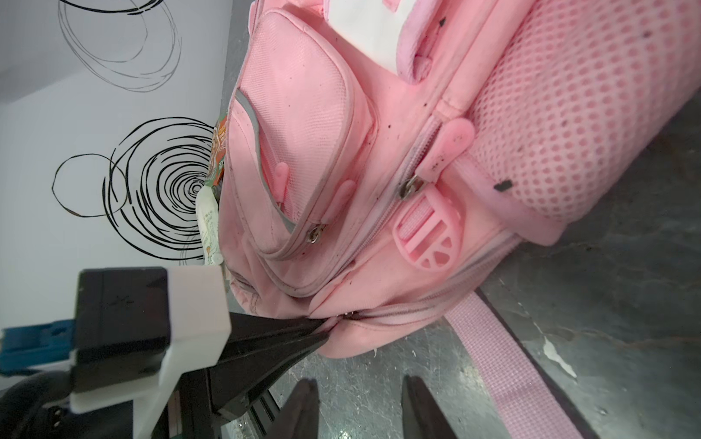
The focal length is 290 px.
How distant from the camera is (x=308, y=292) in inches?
7.57

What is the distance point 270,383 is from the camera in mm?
202

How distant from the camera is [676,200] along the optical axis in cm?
10.0

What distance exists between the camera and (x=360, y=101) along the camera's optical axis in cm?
14.7

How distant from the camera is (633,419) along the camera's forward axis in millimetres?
103

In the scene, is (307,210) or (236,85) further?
(236,85)

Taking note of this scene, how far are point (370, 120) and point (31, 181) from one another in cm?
73.3

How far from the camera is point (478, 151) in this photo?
0.358ft

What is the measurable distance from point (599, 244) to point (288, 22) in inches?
8.39

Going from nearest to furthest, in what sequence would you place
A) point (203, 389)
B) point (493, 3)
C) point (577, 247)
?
point (493, 3), point (577, 247), point (203, 389)

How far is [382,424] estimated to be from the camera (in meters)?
0.201

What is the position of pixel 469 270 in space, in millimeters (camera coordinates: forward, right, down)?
(123, 51, 21)

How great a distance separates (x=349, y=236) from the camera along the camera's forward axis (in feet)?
0.531

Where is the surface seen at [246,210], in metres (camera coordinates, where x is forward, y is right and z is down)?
(0.237, -0.084, -0.006)

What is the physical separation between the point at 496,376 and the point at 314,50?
0.634 feet

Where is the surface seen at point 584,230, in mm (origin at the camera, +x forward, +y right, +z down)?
(120, 99, 4)

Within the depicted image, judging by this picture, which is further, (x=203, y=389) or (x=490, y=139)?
(x=203, y=389)

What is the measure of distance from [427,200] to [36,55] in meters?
0.775

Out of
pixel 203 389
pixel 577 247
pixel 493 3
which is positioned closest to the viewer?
pixel 493 3

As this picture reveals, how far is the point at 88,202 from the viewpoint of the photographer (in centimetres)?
61.1

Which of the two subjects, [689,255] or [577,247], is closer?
[689,255]

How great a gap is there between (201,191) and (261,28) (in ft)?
1.506

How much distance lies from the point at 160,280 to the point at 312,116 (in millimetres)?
115
